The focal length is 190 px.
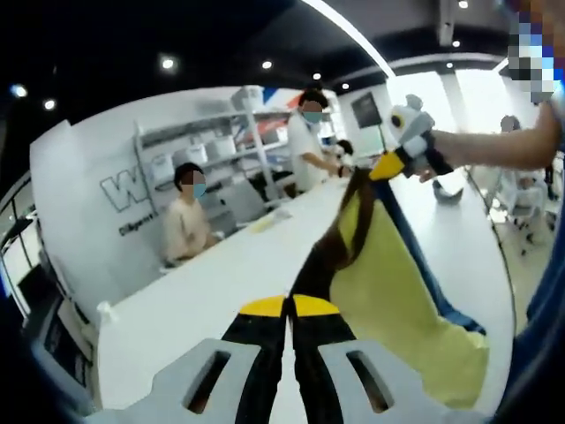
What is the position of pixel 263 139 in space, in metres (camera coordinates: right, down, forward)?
(-0.386, -1.213, 2.881)

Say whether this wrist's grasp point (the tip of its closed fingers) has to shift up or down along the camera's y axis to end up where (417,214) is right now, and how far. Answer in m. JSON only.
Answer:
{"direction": "up", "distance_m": 0.049}

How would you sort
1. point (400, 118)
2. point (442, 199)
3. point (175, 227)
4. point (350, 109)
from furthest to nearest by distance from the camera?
point (350, 109) > point (175, 227) > point (442, 199) > point (400, 118)

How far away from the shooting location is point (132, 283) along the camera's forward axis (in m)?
1.69

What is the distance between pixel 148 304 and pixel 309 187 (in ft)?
4.80

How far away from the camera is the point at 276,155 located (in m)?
3.38

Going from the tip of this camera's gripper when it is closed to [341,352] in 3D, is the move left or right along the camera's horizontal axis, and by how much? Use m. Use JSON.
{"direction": "right", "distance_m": 0.022}

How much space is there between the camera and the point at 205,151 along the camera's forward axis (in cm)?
200.8

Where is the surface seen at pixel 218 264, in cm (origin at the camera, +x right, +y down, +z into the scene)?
(-29.8, 21.9, 75.9)

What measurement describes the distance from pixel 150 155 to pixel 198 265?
204.2 centimetres

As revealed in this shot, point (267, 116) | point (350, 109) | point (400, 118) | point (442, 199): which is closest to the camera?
point (400, 118)

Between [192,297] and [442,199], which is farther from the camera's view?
[442,199]

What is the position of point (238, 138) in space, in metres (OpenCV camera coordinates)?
(-0.806, -1.256, 2.889)

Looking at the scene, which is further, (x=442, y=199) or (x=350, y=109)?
(x=350, y=109)

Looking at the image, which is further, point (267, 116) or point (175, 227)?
point (267, 116)

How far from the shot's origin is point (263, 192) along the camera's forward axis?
2.63 m

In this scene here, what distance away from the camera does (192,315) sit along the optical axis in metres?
0.47

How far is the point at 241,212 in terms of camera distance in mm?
1752

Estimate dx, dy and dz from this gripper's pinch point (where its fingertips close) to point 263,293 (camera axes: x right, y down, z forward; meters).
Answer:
(-0.067, 0.182, 0.388)

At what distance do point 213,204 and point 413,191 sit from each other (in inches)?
96.99

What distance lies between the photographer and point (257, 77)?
2905mm

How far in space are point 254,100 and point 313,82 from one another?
2.49 m

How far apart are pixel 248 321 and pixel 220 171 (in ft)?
9.47

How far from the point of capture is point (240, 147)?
247.7cm

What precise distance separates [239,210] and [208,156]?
0.97m

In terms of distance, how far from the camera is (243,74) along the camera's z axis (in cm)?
264.9

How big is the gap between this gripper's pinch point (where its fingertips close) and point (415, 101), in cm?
33.1
